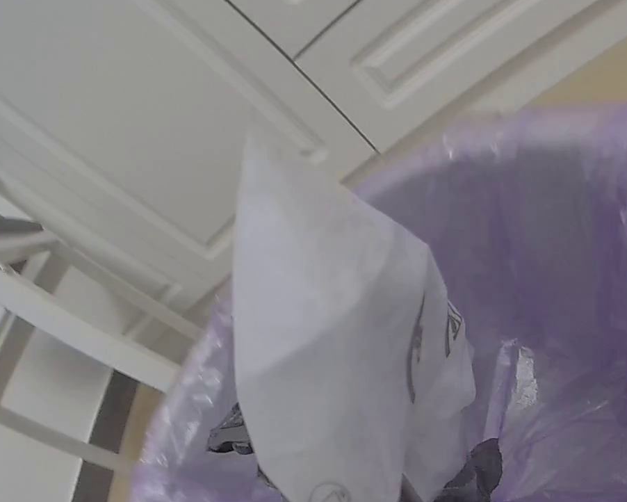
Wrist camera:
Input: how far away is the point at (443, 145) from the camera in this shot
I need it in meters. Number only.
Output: 0.112
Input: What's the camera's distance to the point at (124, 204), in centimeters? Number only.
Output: 57.6
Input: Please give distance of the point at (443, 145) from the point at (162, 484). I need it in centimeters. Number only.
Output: 17.2
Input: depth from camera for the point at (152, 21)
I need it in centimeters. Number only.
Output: 40.3
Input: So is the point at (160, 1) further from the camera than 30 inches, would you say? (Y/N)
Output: N
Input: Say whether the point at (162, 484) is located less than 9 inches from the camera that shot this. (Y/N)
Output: Y
